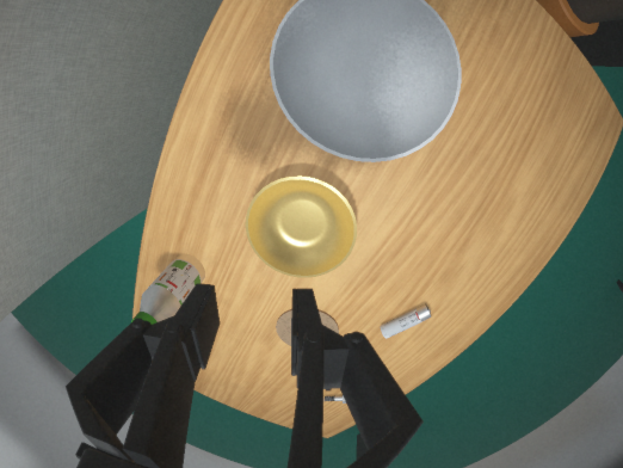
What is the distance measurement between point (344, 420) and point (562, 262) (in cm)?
150.5

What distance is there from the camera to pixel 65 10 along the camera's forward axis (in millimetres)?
195

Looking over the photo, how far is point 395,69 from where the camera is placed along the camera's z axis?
219mm

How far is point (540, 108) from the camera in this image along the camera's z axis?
0.213m

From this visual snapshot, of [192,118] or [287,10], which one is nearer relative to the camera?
[287,10]

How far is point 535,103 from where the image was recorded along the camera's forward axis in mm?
212

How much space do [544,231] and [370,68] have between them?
1.020 ft

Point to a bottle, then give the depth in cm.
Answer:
(171,289), 28.2 cm

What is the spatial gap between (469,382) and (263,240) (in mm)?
2118

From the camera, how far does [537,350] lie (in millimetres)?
1439

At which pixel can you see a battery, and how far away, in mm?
[406,321], 337 mm

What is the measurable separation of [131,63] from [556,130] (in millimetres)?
803

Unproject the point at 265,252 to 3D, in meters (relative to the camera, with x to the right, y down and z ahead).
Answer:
(-0.051, 0.021, 0.300)

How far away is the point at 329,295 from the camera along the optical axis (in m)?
0.349

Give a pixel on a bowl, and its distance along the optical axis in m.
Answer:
(301, 227), 0.304 m

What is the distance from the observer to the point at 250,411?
1.772 ft

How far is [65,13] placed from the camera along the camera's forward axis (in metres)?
0.201

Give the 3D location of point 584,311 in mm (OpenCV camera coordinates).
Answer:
(2035, 619, 1258)

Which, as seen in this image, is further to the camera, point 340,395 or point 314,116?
point 340,395

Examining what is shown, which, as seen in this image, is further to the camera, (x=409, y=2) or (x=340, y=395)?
(x=340, y=395)
